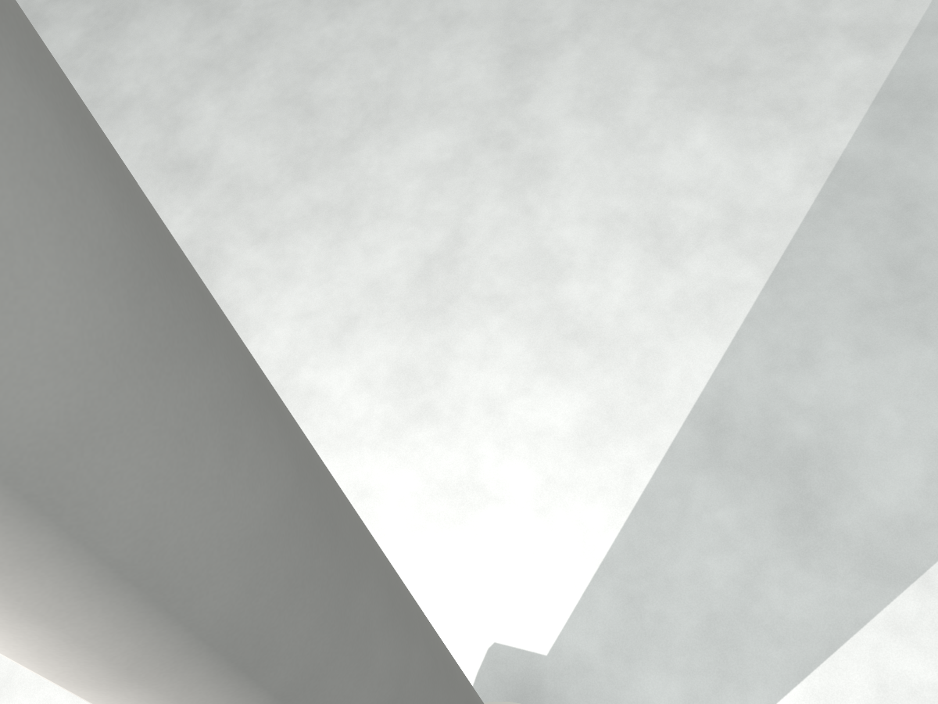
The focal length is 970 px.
- Is it the spot at x=141, y=424 or the spot at x=141, y=680 that's closer to the camera?
= spot at x=141, y=424
- distance the spot at x=329, y=356 and the spot at x=571, y=98
I need it in inches. Number only.
= 10.4
- which of the spot at x=329, y=356 and the spot at x=19, y=483 does the camera see from farther away
= spot at x=329, y=356
